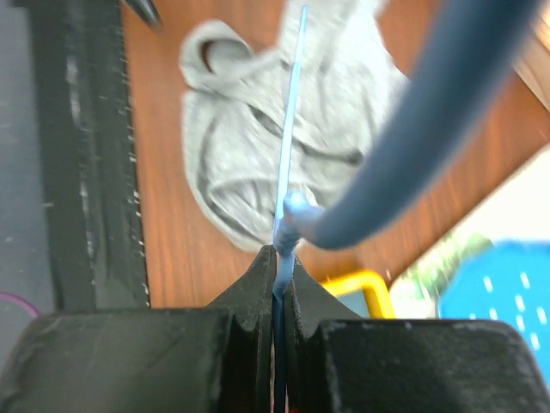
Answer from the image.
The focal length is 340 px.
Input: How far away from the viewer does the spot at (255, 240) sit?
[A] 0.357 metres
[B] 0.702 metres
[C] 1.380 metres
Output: [A] 0.357 metres
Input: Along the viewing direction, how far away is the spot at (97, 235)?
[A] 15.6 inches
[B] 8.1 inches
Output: [A] 15.6 inches
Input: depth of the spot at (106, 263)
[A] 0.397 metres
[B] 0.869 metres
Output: [A] 0.397 metres
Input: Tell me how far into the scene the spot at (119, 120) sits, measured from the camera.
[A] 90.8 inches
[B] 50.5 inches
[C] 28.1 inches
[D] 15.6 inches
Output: [D] 15.6 inches
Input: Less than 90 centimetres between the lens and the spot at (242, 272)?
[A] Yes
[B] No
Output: [A] Yes
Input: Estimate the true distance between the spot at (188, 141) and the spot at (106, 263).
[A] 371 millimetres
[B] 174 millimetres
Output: [B] 174 millimetres
